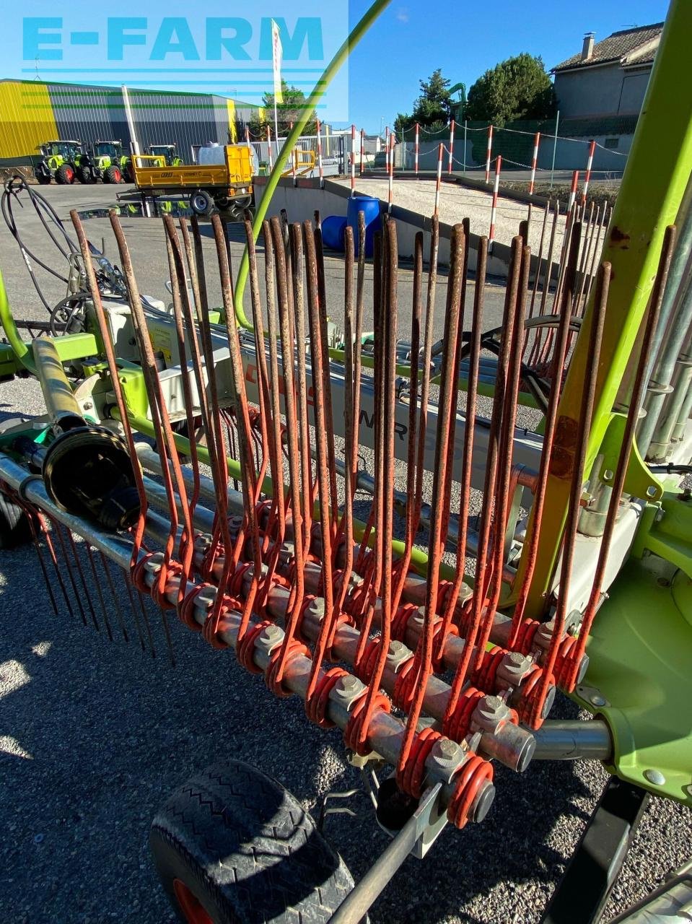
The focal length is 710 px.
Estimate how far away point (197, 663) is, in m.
0.997
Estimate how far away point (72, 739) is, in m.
0.932
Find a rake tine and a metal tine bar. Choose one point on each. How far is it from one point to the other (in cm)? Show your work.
Rake tine: at (574, 485), depth ≈ 72.9 cm
Metal tine bar: at (438, 479), depth ≈ 72.6 cm
Gap across the image ≈ 14.0 cm
Depth gap = 72.9 - 72.6 = 0.3 cm
Total distance = sqrt(gap across the image^2 + depth gap^2) = sqrt(14.0^2 + 0.3^2) = 14.0 cm
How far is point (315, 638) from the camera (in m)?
0.773
